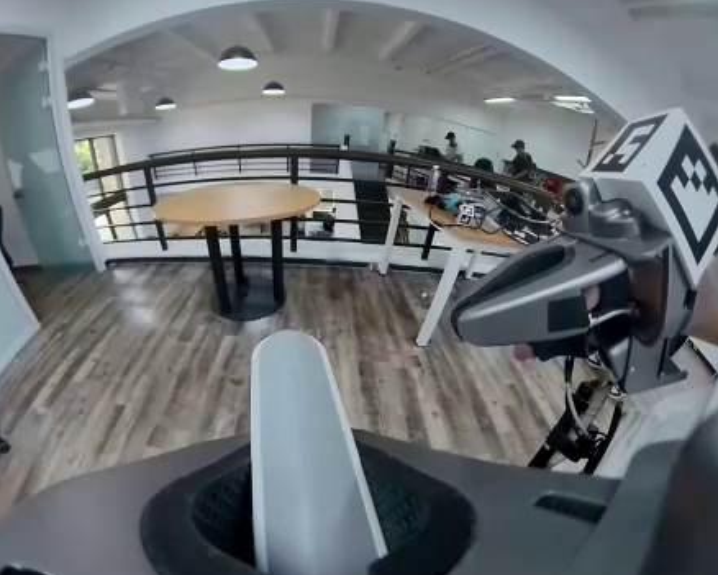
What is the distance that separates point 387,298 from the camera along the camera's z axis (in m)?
1.985

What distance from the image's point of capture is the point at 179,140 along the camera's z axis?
18.032ft

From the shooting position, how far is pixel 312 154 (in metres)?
1.875

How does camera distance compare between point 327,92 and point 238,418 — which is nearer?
point 238,418

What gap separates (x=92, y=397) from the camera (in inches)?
29.08

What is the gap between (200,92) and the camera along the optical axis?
4.924 meters

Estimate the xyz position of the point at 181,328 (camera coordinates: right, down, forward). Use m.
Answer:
(-1.124, 0.251, 1.300)

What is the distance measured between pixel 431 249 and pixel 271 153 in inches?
72.61

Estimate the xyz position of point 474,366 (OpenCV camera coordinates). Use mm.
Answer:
(745, 479, 1510)

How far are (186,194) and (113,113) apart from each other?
6.311 m

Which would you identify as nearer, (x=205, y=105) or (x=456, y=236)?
(x=456, y=236)

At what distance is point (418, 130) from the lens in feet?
24.574

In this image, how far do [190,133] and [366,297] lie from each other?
24.646 feet

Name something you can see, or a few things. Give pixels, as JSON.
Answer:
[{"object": "rounded handle", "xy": [297, 448]}]

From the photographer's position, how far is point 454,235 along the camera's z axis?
3.954 ft

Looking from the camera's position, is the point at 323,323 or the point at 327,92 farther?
the point at 327,92

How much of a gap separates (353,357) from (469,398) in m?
0.692

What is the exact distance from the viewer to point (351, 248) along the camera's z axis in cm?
249.6
